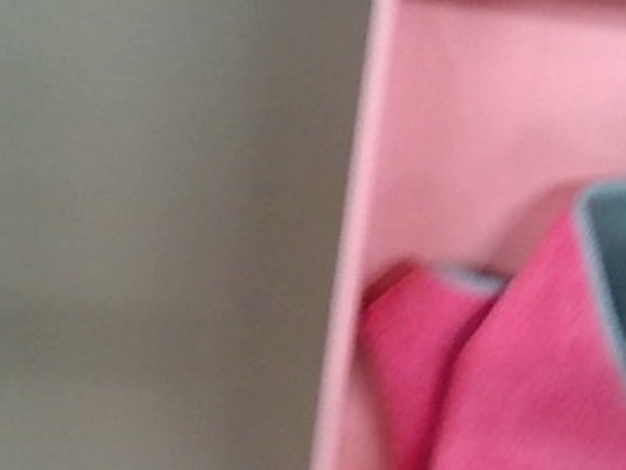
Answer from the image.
Q: Camera distance of the spot at (395, 400)? Answer in inches. Tell me briefly.
A: Looks like 14.8 in.
Q: Report the depth value at the spot at (305, 419). Answer in inches. Answer in a sentence.
A: Its depth is about 16.0 in.
Q: How far off is the spot at (440, 270) from whoever took this picture? Answer in inches. Tell me briefly.
A: Somewhere near 14.7 in.
Q: Estimate how far the spot at (395, 400) lies from the spot at (440, 270) in the physical scene. Answer in inches. Tell me briefly.
A: Approximately 2.2 in.
